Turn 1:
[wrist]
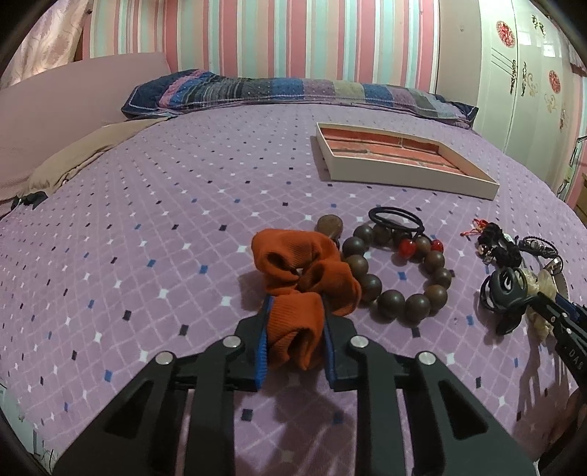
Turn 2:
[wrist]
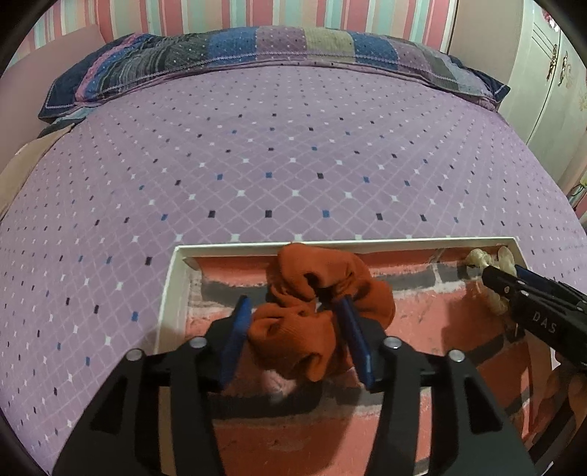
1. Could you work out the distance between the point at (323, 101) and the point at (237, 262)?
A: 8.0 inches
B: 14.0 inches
B
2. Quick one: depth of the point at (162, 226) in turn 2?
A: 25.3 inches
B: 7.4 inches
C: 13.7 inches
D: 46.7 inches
B
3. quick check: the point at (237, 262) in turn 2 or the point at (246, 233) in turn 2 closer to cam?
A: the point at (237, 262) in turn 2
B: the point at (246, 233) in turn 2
A
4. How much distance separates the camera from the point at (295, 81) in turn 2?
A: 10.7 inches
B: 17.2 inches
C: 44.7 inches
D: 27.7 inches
B
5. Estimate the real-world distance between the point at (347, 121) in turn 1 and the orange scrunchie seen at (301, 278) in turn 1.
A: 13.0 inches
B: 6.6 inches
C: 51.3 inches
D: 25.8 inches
D
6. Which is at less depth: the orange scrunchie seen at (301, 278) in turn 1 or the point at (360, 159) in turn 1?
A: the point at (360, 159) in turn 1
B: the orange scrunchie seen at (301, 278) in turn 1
B
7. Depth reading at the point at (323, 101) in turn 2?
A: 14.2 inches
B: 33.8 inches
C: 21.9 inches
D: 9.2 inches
A
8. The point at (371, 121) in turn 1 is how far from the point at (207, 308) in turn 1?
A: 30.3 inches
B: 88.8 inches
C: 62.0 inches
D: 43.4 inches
A
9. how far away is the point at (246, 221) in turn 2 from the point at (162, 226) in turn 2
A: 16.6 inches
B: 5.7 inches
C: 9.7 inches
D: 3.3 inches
D
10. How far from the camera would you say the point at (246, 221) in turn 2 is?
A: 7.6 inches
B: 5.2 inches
A
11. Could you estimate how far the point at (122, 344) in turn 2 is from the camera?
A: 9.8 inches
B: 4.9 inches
B
